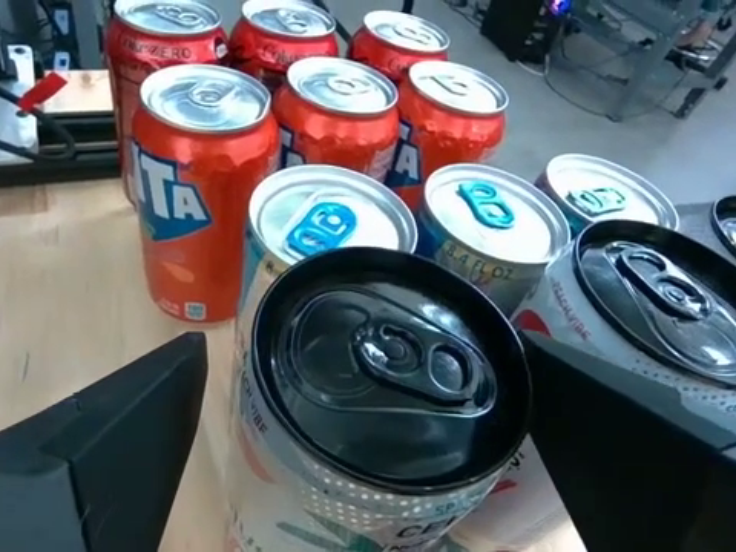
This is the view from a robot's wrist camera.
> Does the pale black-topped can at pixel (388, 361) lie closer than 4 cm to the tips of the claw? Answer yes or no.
yes
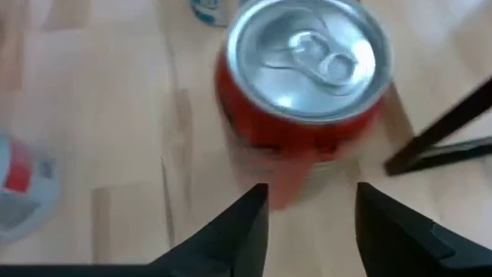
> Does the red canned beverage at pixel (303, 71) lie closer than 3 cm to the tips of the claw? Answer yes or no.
no
